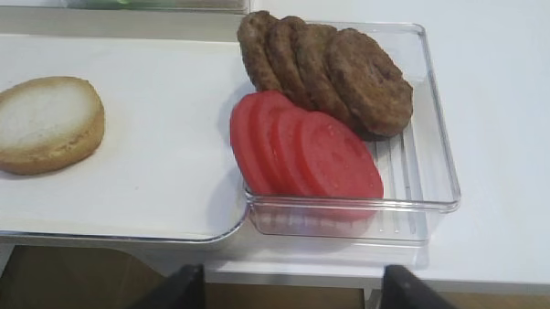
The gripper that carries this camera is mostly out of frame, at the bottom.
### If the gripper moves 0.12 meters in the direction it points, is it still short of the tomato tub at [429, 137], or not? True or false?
True

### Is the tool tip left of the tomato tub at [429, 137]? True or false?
True

